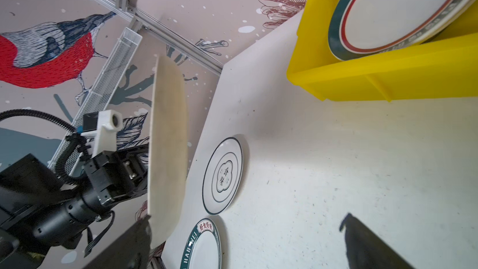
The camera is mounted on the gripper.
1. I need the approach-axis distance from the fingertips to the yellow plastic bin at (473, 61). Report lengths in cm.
8.4
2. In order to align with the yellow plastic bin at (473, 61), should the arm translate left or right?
right
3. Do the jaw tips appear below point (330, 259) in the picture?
no
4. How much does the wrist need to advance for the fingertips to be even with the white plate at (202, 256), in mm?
201
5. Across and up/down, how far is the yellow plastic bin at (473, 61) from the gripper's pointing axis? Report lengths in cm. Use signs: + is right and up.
[17.0, 5.6]
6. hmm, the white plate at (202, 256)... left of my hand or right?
left
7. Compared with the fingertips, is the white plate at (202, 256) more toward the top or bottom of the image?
bottom
